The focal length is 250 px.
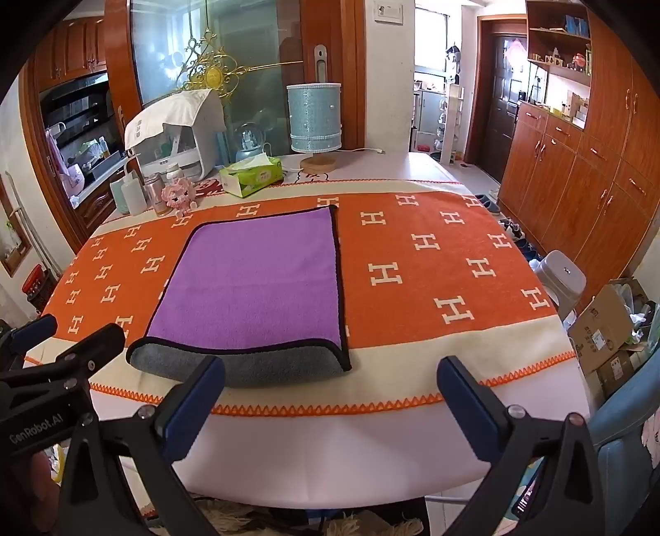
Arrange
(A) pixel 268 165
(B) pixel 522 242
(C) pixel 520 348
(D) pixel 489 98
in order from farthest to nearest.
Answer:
(D) pixel 489 98
(B) pixel 522 242
(A) pixel 268 165
(C) pixel 520 348

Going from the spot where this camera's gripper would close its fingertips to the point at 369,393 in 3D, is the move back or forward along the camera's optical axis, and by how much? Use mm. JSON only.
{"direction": "forward", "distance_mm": 123}

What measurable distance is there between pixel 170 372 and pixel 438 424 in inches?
12.40

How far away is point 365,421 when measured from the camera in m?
0.232

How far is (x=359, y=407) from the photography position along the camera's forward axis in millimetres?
242

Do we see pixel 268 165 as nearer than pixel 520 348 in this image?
No

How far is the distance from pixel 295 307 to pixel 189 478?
258 millimetres

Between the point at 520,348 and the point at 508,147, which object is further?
the point at 508,147

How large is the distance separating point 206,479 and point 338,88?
75.8 centimetres

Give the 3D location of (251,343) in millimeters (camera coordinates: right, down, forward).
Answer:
(-97, 73, 294)

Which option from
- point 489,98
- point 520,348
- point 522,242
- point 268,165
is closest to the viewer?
point 520,348

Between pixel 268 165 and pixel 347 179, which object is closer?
pixel 268 165

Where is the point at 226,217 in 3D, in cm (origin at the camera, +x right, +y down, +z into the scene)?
(-22.8, -14.5, 50.3)

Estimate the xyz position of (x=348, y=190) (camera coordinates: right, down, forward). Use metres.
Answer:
(0.040, -0.217, 0.556)

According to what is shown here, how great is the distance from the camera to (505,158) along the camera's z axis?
2.123 meters

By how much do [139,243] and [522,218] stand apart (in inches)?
92.45

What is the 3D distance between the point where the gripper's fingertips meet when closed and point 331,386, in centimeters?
15.1

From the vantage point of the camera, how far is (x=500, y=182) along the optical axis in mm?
2320

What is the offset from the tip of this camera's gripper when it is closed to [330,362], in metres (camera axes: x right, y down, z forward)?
(-0.002, 0.043, 0.120)

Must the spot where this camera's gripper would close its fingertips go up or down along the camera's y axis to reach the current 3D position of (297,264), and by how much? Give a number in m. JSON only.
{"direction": "up", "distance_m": 0.066}

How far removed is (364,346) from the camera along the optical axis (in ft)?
0.958

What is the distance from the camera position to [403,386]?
10.04 inches

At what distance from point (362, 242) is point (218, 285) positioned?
24.6 centimetres

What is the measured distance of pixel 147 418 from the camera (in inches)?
2.41

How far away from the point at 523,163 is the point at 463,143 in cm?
143.5

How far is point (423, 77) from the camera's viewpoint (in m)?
2.377

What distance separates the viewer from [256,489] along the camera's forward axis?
0.181 metres
